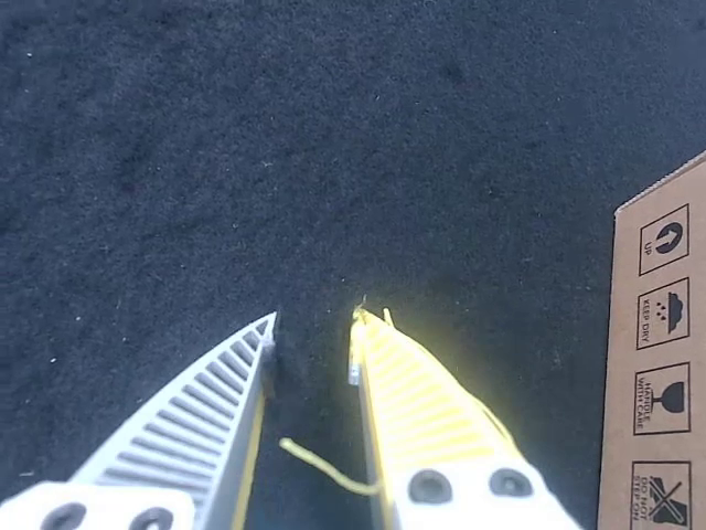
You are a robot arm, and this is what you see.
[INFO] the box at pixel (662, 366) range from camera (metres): 0.179
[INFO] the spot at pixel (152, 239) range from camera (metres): 0.180
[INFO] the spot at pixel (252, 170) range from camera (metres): 0.199
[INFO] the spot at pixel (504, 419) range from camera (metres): 0.186
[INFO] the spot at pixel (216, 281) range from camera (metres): 0.180
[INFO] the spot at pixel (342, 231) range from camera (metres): 0.199
